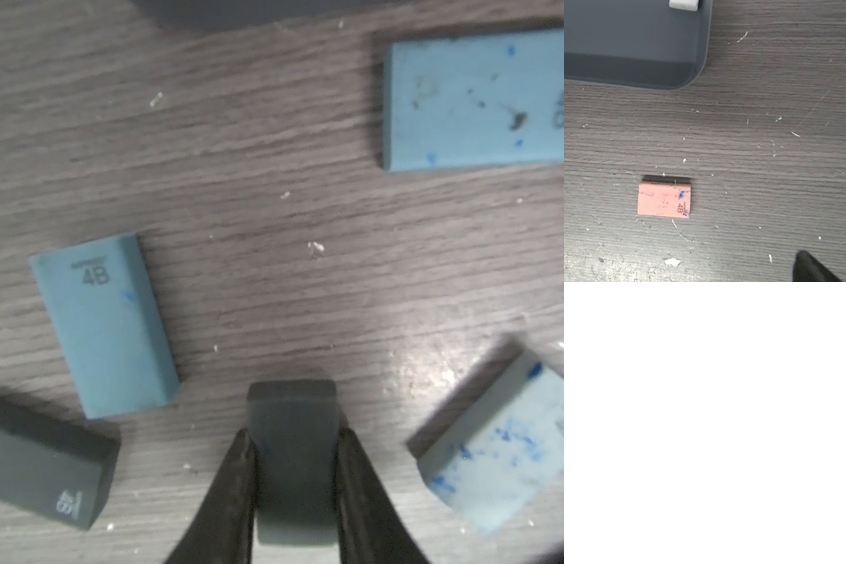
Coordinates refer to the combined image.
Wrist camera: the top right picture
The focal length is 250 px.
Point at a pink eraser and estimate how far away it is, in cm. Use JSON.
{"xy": [663, 199], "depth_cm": 20.8}
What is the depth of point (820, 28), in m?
0.210
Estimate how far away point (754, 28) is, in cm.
21.6
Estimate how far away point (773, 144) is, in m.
0.210
